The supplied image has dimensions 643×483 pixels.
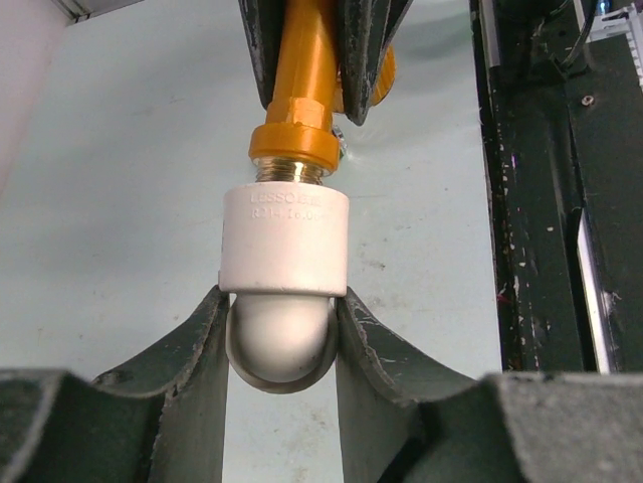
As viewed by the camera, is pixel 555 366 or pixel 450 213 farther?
pixel 450 213

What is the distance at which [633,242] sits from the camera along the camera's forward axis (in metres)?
0.352

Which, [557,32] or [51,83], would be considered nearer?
[557,32]

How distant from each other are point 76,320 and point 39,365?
69 mm

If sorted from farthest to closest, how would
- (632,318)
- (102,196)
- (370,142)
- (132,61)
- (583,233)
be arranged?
(132,61) → (102,196) → (370,142) → (583,233) → (632,318)

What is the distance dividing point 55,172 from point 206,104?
10.58 inches

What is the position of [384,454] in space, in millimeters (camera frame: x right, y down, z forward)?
(9, 32, 66)

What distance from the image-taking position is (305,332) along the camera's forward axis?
0.375 feet

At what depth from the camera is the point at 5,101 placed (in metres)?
0.689

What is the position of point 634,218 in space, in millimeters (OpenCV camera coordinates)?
(249, -18, 358)

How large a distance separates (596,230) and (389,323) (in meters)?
0.184

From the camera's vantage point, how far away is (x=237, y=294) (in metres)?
0.120

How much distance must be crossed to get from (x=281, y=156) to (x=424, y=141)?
1.179ft

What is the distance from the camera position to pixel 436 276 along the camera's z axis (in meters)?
0.394

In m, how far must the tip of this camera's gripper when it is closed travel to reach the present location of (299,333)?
0.036

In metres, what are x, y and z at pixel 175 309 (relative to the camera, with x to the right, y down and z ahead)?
(-0.162, 0.075, 0.467)

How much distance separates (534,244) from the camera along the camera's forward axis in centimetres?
37.5

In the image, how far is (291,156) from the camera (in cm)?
11.9

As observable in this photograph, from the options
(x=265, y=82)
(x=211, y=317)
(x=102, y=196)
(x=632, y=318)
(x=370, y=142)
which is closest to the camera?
(x=211, y=317)

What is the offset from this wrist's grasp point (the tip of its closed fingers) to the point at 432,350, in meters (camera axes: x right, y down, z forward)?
(0.105, 0.074, 0.222)

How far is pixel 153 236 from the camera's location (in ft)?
1.701

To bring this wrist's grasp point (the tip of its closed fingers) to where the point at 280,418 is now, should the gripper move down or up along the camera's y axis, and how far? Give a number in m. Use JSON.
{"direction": "down", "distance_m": 0.141}

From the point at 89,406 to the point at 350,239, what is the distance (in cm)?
39.6

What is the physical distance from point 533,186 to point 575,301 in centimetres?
10.6

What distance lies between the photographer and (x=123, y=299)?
0.497 metres

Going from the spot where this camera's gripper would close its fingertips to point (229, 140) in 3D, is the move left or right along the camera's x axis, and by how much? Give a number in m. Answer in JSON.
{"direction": "left", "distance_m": 0.104}

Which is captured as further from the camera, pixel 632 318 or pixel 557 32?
pixel 557 32
